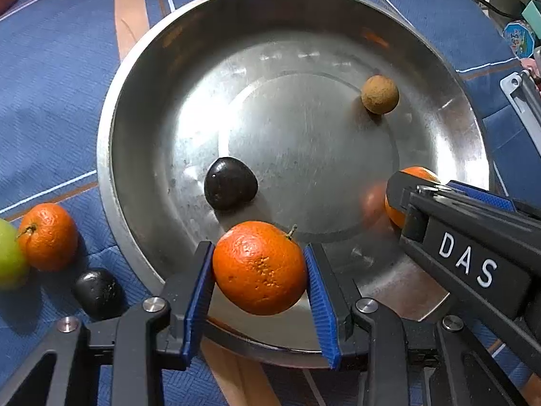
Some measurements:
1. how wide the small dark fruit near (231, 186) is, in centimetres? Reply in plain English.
The span of the small dark fruit near (231, 186) from edge to edge is 2.6 cm.
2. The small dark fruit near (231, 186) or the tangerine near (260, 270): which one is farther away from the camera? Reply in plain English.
For the small dark fruit near (231, 186) versus the tangerine near (260, 270), the deeper object is the small dark fruit.
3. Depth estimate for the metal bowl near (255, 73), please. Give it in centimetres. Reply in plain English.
The metal bowl near (255, 73) appears at a camera distance of 18.4 cm.
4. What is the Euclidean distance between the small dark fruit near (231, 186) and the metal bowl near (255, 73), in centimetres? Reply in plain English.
The Euclidean distance from the small dark fruit near (231, 186) to the metal bowl near (255, 73) measures 8.4 cm.
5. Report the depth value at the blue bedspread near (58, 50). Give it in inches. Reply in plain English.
The camera sees the blue bedspread near (58, 50) at a depth of 6.9 in.
